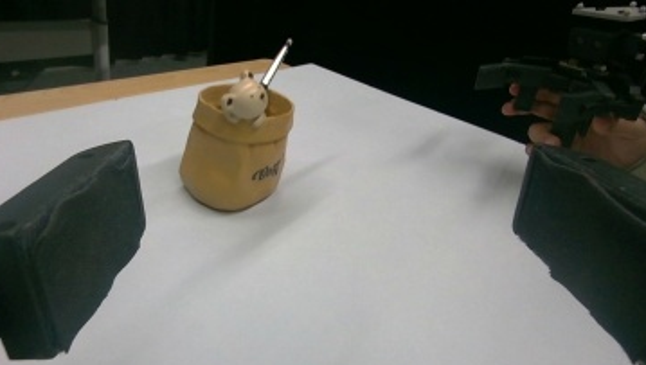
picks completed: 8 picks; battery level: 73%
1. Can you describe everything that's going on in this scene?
A tan, sack-shaped holder with a small animal figure at its rim and a thin, shiny-tipped stick poking out stands on a white tabletop. Two dark gripper jaws frame the view on the left and right. In the upper right, a hand is next to a black device, and the background is mostly dark.
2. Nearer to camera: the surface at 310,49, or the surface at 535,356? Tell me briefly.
Going with the surface at 535,356.
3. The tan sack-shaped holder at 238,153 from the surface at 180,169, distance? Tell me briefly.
About 6 cm, straight-line.
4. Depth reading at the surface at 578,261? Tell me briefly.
Close to 8 cm.
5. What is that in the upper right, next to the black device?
A person's hand
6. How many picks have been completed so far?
So far, 8 picks have been completed.
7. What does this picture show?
It shows a gripper's view of a white table with a tan, sack-shaped holder on it and a hand by a black device off to the right.
